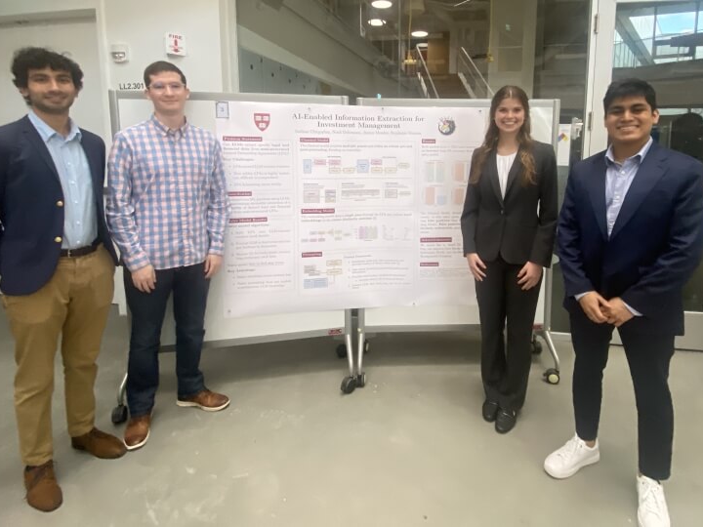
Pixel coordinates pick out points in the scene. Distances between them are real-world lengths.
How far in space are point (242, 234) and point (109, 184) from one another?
0.72 metres

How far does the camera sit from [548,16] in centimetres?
448

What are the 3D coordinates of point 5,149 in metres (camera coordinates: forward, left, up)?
(1.76, 1.22, 0.40)

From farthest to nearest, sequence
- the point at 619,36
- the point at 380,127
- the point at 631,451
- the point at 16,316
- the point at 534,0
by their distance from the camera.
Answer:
the point at 534,0 > the point at 619,36 > the point at 380,127 > the point at 631,451 > the point at 16,316

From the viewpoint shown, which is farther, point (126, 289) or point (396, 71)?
point (396, 71)

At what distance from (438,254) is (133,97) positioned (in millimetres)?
1813

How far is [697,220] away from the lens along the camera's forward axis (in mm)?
1602

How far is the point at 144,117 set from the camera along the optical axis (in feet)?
8.08

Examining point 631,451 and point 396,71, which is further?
point 396,71

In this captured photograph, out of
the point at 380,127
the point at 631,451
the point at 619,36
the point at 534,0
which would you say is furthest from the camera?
the point at 534,0

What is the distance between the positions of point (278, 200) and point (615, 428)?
2046mm

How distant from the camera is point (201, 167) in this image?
233 centimetres

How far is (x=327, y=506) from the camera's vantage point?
1.89 meters

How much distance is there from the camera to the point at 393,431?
2.39 metres

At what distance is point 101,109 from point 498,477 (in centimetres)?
409

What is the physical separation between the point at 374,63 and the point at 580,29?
3865mm

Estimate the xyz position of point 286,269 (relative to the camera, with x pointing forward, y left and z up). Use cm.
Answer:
(278, 36, -4)

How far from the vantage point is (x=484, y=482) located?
201cm

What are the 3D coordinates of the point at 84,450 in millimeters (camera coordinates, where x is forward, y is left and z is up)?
(2269, 1211, -848)

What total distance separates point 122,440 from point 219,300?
814mm

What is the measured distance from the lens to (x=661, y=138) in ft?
11.0

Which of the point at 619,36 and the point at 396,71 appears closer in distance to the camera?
the point at 619,36

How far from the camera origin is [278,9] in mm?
4719
